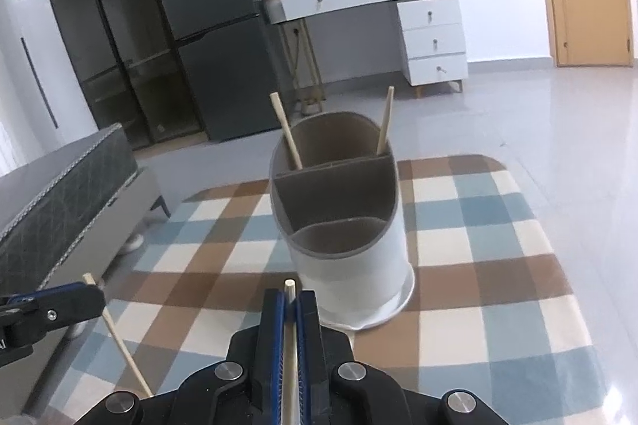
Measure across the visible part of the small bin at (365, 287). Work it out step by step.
Real size ≈ 20.5 cm
Edges: (322, 114), (358, 329)
Size in pixels = √((358 - 322)² + (329 - 114)²) = 218 px
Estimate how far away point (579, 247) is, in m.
0.69
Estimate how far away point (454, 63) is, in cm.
163.3
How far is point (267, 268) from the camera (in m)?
0.44
